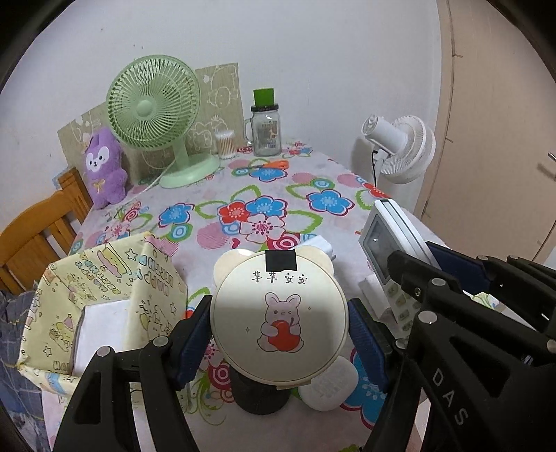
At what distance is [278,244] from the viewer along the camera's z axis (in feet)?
0.967

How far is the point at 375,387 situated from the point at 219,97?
27.93 inches

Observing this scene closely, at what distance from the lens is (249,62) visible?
0.455m

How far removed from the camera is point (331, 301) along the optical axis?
111mm

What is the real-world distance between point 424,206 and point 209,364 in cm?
142.1

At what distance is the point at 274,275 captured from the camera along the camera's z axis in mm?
114

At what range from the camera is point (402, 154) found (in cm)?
62.1

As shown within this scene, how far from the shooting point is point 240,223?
33.6cm

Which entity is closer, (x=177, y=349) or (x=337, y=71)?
(x=177, y=349)

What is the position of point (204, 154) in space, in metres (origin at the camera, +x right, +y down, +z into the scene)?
(-0.215, -0.252, 0.545)

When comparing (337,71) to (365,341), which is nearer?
(365,341)

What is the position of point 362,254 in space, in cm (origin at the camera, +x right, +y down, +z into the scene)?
(11.1, 1.5, 27.2)

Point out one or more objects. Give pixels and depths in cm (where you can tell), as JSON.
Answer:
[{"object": "yellow patterned fabric box", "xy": [104, 296], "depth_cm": 20.4}, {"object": "white fan", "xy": [403, 150], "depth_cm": 61.5}, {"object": "wooden chair", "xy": [38, 236]}, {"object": "green desk fan", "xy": [156, 115], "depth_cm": 30.4}, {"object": "round cream bear-eared mirror", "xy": [278, 313]}, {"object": "purple plush", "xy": [104, 167], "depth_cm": 39.1}]

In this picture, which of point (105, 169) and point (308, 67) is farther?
point (308, 67)

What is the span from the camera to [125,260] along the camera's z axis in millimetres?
185

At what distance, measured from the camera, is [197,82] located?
0.301 meters

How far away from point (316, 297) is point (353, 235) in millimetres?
212

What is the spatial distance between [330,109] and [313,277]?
0.746 metres
